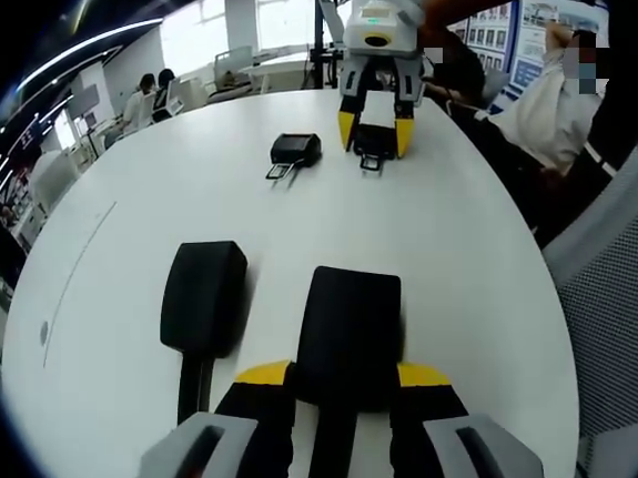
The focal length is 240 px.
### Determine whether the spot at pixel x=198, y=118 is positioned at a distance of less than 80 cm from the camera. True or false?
True.

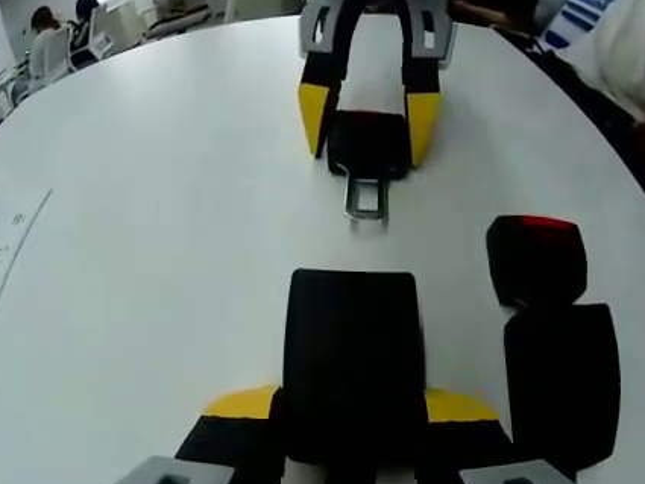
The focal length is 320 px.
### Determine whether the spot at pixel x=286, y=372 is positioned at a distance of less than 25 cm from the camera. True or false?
True.

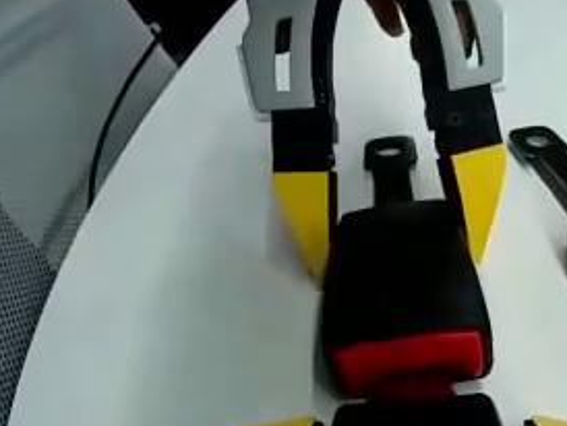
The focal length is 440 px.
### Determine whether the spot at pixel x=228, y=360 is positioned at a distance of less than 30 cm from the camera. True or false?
True.

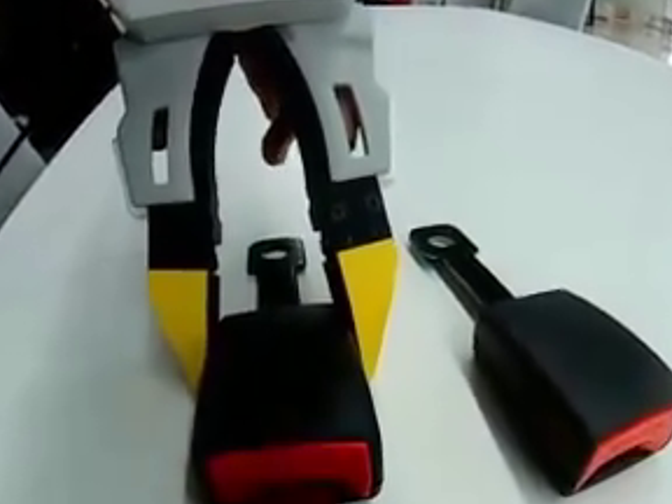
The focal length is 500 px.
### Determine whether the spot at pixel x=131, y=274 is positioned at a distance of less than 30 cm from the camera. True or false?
True.

